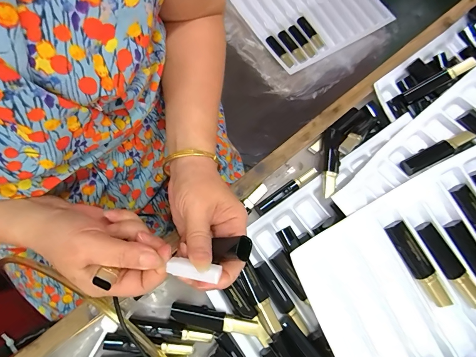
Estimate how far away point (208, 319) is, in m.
0.272
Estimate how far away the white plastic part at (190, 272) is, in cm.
22.0
